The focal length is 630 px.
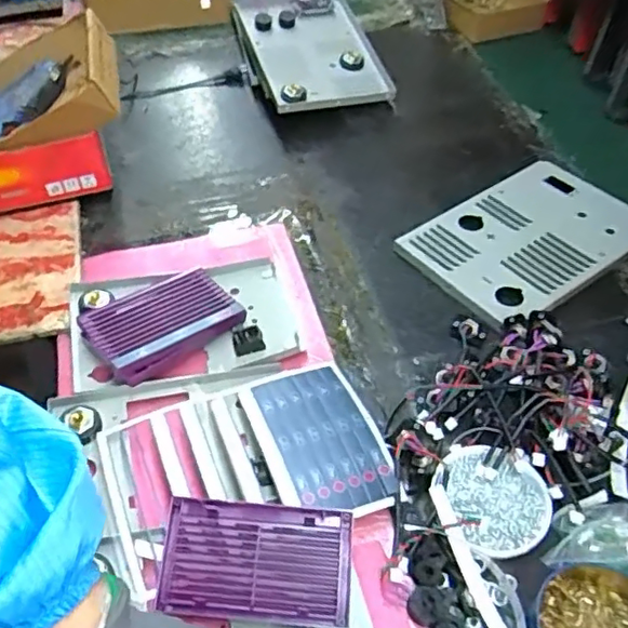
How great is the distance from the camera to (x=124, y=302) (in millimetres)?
662

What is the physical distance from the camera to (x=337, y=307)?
0.723m

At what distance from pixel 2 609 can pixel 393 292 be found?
533 millimetres

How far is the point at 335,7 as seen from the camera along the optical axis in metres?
1.107

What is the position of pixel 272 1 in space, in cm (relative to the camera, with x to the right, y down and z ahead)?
(-7.3, -54.0, 112.8)

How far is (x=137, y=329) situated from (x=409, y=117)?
64.0 cm

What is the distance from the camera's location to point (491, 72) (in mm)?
1152

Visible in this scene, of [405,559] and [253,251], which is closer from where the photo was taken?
[405,559]

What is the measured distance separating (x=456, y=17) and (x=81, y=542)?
1.194 m

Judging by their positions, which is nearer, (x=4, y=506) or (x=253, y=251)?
(x=4, y=506)

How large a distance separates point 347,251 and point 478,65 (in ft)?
1.896

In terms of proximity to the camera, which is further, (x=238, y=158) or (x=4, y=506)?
(x=238, y=158)

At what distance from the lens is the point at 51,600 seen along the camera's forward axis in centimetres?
31.7

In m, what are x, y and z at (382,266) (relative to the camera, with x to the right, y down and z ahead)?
(0.081, -0.056, 0.766)

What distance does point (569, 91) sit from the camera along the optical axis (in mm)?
1074

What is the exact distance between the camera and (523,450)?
57.3cm

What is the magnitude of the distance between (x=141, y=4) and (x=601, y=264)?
0.973m

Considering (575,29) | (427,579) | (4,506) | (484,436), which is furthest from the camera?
(575,29)

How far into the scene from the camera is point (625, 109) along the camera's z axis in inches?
39.13

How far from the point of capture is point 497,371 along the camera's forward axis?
646 mm

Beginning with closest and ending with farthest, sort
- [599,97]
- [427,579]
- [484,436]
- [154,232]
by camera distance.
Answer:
[427,579] < [484,436] < [154,232] < [599,97]

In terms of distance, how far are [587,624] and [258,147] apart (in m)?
0.743

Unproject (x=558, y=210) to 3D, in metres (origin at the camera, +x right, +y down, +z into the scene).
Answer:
(0.306, -0.129, 0.822)
